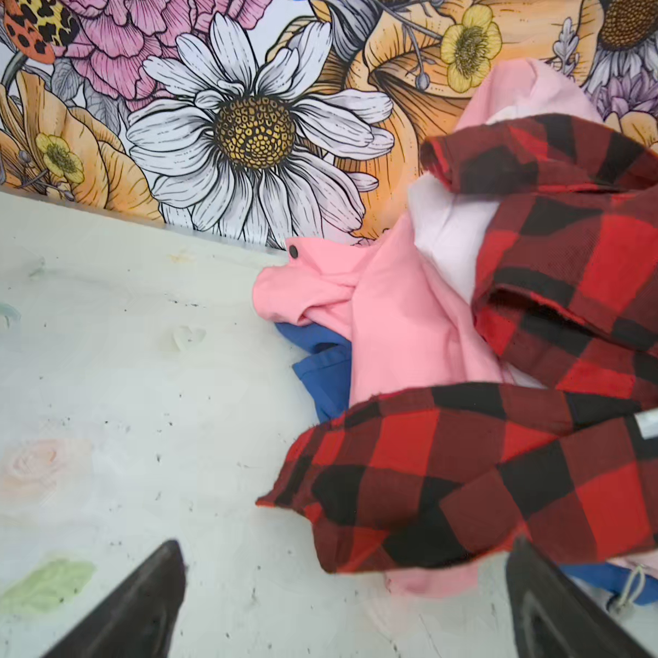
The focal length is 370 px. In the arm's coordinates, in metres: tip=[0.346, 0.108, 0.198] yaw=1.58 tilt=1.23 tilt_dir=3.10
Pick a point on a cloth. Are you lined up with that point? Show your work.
Cloth: pixel (323, 371)
Spot straight below the gripper: (295, 656)
Error right in the image ≈ 0.007 m
Error up in the image ≈ 0.190 m
Image right, in the arm's axes = (cos(yaw), sin(yaw)) = (cos(1.58), sin(1.58)) = (-0.009, 1.000)
Image up, in the arm's axes = (-sin(yaw), cos(yaw)) = (-1.000, -0.009)
Move = error right × image right + error up × image up = 0.007 × (-0.009, 1.000) + 0.190 × (-1.000, -0.009) = (-0.190, 0.005) m
Goal = tip + move = (0.346, 0.108) + (-0.190, 0.005) = (0.156, 0.113) m
Distance to move = √((-0.190)² + 0.005²) = 0.190 m
Lined up (within 0.02 m)? 0.190 ≥ 0.02, so no
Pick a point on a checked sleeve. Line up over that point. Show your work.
Checked sleeve: pixel (485, 483)
Spot straight below the gripper: (295, 656)
Error right in the image ≈ 0.089 m
Error up in the image ≈ 0.057 m
Image right, in the arm's axes = (cos(yaw), sin(yaw)) = (cos(1.58), sin(1.58)) = (-0.009, 1.000)
Image up, in the arm's axes = (-sin(yaw), cos(yaw)) = (-1.000, -0.009)
Move = error right × image right + error up × image up = 0.089 × (-0.009, 1.000) + 0.057 × (-1.000, -0.009) = (-0.058, 0.088) m
Goal = tip + move = (0.346, 0.108) + (-0.058, 0.088) = (0.288, 0.196) m
Distance to move = √((-0.058)² + 0.088²) = 0.105 m
Already lined up (within 0.02 m)? 0.105 ≥ 0.02, so no
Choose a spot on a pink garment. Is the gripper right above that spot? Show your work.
Pink garment: pixel (397, 330)
Spot straight below the gripper: (295, 656)
Error right in the image ≈ 0.057 m
Error up in the image ≈ 0.175 m
Image right, in the arm's axes = (cos(yaw), sin(yaw)) = (cos(1.58), sin(1.58)) = (-0.009, 1.000)
Image up, in the arm's axes = (-sin(yaw), cos(yaw)) = (-1.000, -0.009)
Move = error right × image right + error up × image up = 0.057 × (-0.009, 1.000) + 0.175 × (-1.000, -0.009) = (-0.176, 0.055) m
Goal = tip + move = (0.346, 0.108) + (-0.176, 0.055) = (0.170, 0.163) m
Distance to move = √((-0.176)² + 0.055²) = 0.184 m
Lined up (within 0.02 m)? 0.184 ≥ 0.02, so no
